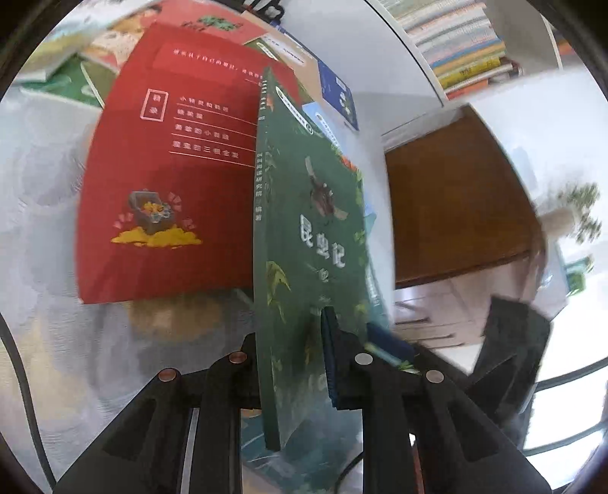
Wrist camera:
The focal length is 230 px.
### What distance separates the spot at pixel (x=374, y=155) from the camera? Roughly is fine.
about 37 cm

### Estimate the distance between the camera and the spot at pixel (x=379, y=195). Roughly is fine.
about 33 cm

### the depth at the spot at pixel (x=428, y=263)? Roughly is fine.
about 33 cm

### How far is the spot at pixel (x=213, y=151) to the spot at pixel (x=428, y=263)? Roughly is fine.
about 33 cm

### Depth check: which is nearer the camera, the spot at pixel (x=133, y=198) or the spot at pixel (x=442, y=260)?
the spot at pixel (x=133, y=198)

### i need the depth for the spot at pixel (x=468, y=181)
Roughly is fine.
about 32 cm

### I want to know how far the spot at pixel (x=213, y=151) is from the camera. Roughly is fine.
about 11 cm

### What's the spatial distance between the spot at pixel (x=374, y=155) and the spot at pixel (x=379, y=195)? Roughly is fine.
about 9 cm

